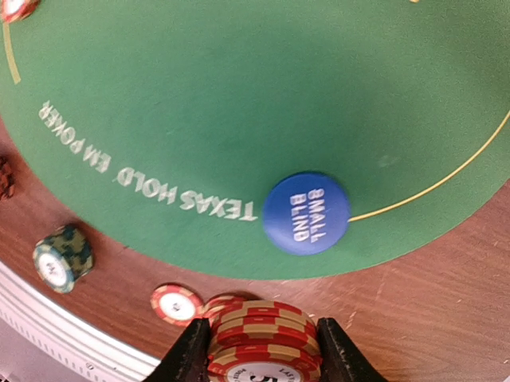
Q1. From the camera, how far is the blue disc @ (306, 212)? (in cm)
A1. 14.5 centimeters.

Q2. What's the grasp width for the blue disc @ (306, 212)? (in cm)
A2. 4.8 centimeters.

